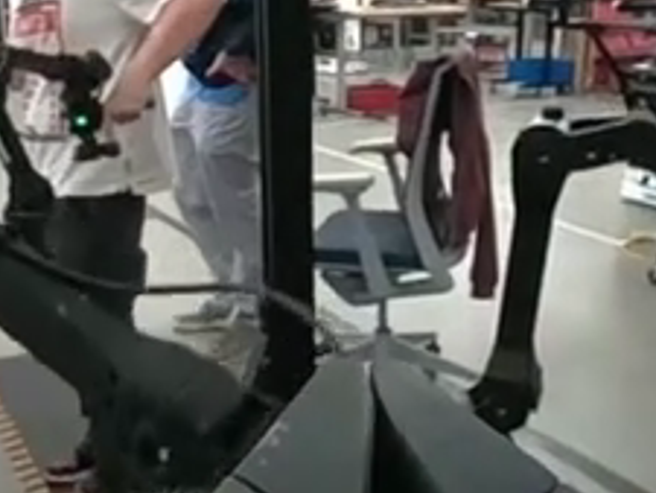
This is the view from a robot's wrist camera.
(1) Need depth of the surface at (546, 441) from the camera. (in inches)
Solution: Somewhere near 117.0 in.
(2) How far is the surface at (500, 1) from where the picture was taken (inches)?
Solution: Around 218.4 in.
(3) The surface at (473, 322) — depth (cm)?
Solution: I'd estimate 360.7 cm.
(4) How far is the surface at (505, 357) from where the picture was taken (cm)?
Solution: It's about 97.8 cm away.
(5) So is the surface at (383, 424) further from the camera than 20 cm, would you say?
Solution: No.
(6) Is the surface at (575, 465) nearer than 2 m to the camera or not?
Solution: No.
